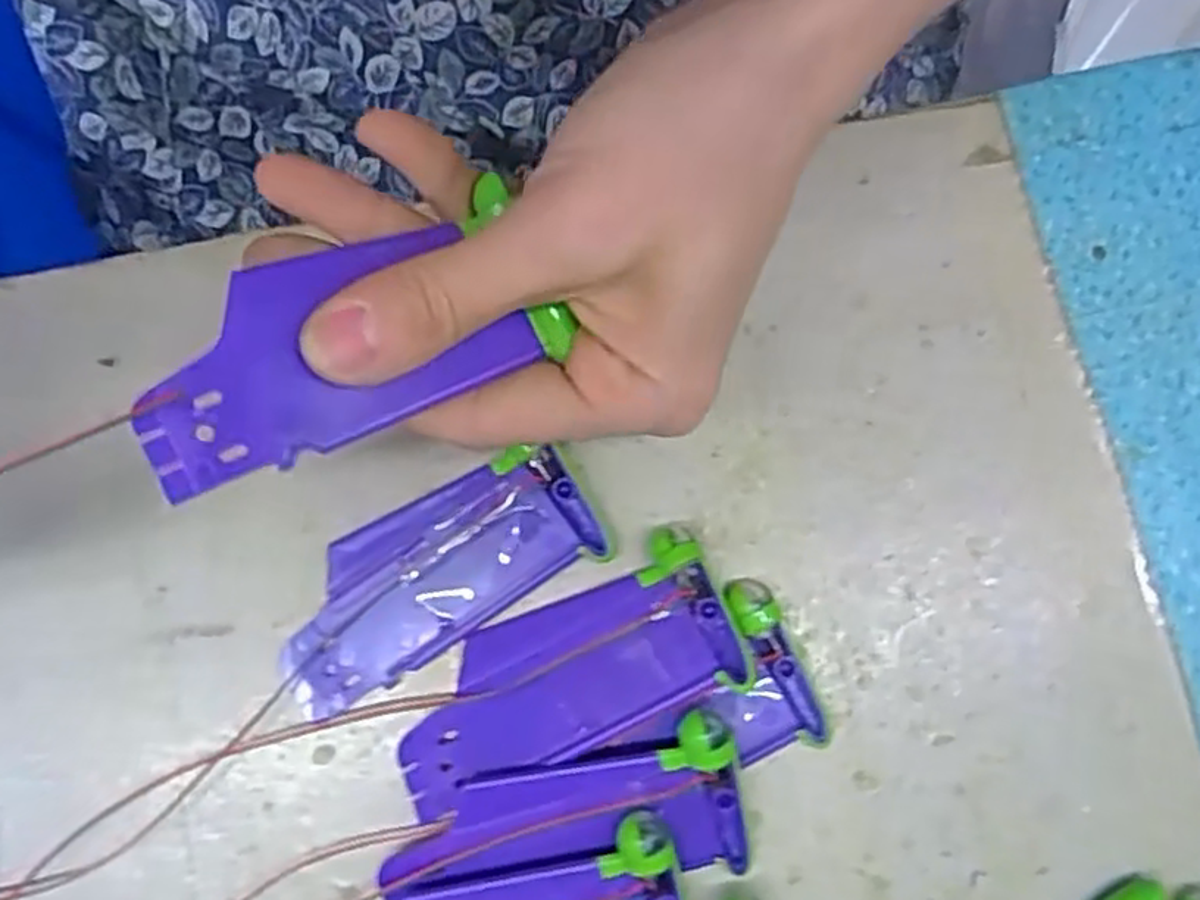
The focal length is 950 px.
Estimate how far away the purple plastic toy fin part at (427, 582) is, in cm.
24.8
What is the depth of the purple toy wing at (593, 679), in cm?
23.9
